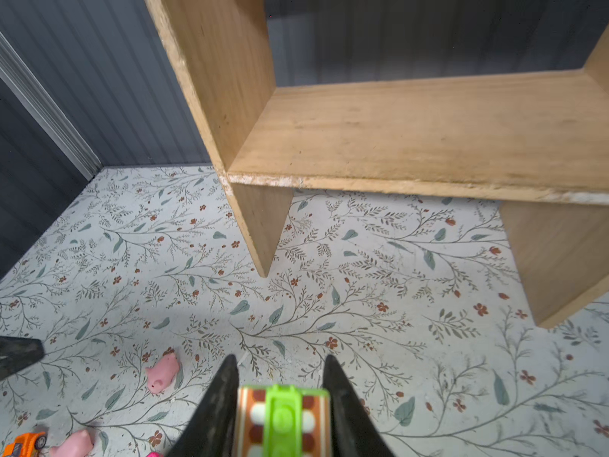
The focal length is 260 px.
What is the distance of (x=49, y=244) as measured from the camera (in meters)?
0.539

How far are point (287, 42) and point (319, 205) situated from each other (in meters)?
0.297

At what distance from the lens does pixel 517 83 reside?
31.5cm

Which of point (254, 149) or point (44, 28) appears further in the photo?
point (44, 28)

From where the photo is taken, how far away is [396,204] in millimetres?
509

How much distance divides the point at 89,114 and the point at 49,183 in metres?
0.209

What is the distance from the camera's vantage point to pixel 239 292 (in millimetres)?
425

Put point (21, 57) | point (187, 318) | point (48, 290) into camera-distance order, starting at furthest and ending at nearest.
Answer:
point (21, 57)
point (48, 290)
point (187, 318)

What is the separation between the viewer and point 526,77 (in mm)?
320

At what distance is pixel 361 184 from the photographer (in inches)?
9.75

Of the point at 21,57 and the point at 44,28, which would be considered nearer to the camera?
the point at 44,28

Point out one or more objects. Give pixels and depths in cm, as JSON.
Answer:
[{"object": "pink-and-green vehicle", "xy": [282, 419], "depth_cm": 6.8}]

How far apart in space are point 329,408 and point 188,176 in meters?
0.667

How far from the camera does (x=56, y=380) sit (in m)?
0.360

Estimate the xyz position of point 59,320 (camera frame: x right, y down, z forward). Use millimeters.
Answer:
(-436, 154, 421)

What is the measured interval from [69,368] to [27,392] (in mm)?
61

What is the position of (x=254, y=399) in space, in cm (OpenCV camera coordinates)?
(-1.4, 4.5, 7.2)

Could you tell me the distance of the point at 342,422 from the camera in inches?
2.78
